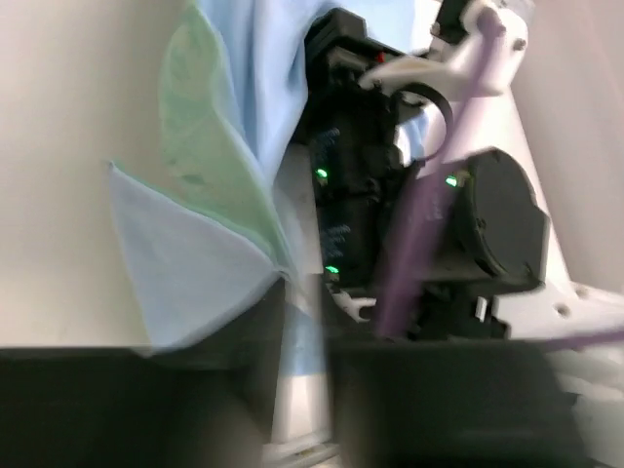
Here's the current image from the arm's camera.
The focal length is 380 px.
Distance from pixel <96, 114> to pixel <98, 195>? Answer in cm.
about 9.6 cm
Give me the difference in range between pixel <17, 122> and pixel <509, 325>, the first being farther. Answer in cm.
about 15.8 cm
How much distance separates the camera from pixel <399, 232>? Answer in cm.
about 19.1 cm
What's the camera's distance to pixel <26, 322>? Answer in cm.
about 35.3 cm
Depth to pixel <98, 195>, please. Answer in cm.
about 40.5 cm
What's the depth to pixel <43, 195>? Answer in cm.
about 38.3 cm
